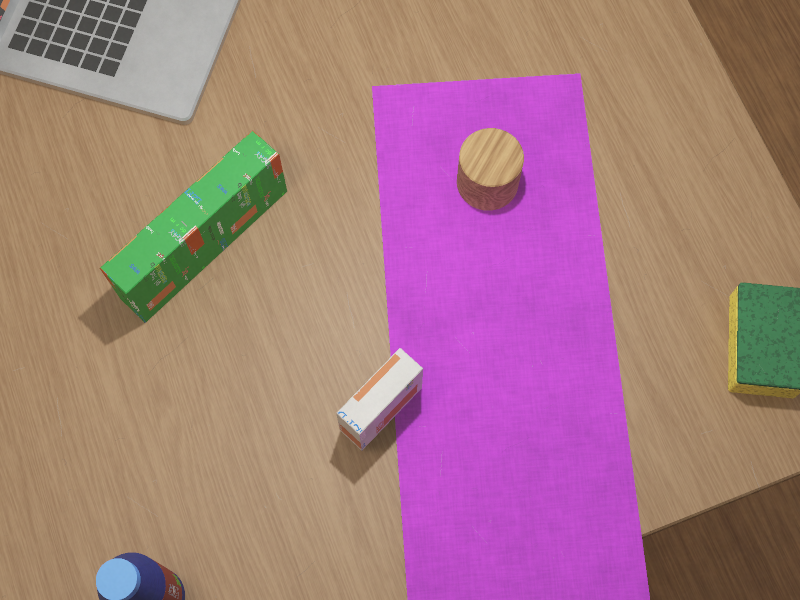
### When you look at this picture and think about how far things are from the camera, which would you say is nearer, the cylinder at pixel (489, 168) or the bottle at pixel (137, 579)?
The bottle

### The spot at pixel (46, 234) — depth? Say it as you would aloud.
One thousand one hundred twenty-five millimetres

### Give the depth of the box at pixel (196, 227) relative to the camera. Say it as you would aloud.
One thousand thirty-eight millimetres

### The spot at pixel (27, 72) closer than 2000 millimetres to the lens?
Yes

